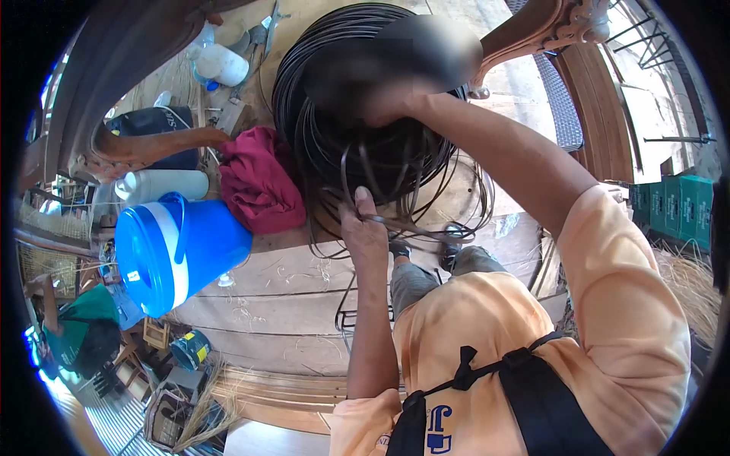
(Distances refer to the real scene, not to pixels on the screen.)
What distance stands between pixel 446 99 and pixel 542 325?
341mm

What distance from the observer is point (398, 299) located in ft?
2.26

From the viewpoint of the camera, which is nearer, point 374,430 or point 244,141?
point 374,430

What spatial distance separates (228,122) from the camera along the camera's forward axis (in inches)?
14.70

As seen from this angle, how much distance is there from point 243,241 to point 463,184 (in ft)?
1.43

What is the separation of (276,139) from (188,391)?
2.33 metres

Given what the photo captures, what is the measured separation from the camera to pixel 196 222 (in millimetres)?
280

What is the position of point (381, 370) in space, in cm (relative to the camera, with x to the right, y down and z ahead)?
(1.4, 19.7, 30.0)

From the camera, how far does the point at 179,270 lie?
9.28 inches

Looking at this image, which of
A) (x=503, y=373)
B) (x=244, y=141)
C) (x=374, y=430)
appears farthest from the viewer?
(x=244, y=141)

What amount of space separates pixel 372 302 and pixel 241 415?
2032 millimetres

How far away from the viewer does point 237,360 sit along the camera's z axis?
1516 millimetres

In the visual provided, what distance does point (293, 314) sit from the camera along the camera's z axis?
137.1 centimetres

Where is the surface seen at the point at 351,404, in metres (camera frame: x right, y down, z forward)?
(-0.031, 0.257, 0.285)

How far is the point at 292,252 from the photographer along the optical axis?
1.23 meters

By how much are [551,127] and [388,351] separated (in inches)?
20.63

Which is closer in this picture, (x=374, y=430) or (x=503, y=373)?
(x=503, y=373)

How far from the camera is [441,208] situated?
393 millimetres

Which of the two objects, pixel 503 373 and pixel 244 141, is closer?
pixel 503 373

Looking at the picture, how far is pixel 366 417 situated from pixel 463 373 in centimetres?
13.8

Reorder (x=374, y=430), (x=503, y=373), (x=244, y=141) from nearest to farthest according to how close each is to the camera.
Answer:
(x=503, y=373)
(x=374, y=430)
(x=244, y=141)

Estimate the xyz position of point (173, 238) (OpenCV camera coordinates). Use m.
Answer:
(-0.273, 0.004, 0.236)

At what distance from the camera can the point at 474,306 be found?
12.60 inches
